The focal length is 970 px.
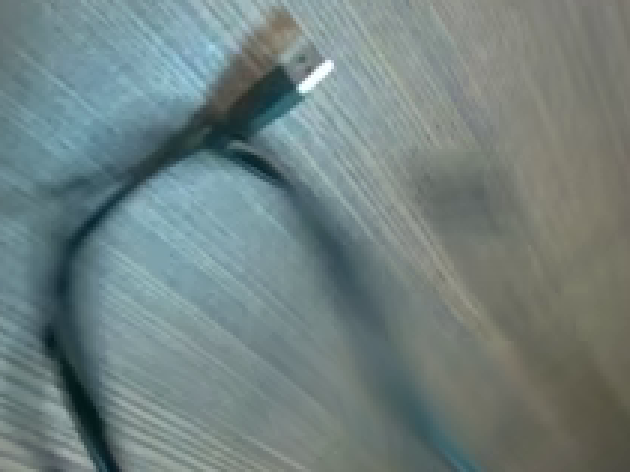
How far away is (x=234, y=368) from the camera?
0.44m

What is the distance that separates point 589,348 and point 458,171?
0.807 feet

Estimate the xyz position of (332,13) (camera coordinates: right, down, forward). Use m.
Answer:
(0.004, -0.075, 0.340)

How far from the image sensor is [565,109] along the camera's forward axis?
0.45 metres

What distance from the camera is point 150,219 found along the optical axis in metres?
0.35

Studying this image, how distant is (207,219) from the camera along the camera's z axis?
0.37 m

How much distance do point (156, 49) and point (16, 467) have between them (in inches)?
7.90

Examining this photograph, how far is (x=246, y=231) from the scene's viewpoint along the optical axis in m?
0.39

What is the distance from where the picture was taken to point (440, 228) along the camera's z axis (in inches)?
18.07

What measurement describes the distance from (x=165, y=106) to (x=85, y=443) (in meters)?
0.17

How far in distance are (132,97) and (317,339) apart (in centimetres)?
18.6

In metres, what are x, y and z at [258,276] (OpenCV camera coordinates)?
(-0.025, 0.017, 0.408)

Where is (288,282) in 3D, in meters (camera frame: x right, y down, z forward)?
(-0.013, 0.020, 0.423)

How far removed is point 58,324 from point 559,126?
0.24 m

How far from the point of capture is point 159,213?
13.89 inches

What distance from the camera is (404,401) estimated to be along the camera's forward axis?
552mm

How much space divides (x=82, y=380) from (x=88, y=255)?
68mm

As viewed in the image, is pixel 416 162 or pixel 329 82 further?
pixel 416 162

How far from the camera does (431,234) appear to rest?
45.8 centimetres
